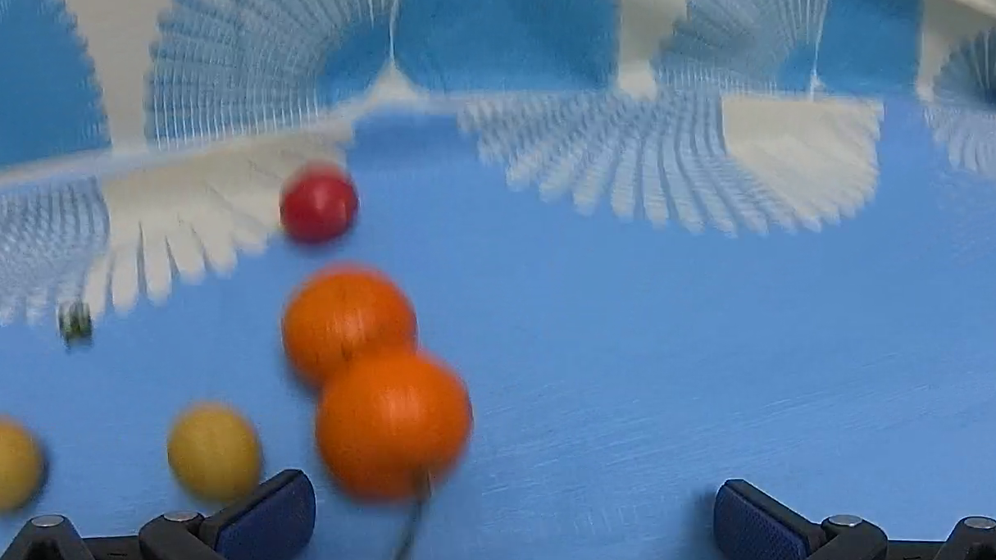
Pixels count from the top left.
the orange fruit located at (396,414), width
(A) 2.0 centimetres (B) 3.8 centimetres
(B) 3.8 centimetres
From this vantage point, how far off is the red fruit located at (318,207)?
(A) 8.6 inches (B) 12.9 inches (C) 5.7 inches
(A) 8.6 inches
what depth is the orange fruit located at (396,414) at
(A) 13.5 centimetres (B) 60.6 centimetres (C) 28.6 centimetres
(A) 13.5 centimetres
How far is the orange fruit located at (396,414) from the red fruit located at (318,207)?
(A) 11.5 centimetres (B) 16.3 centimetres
(A) 11.5 centimetres
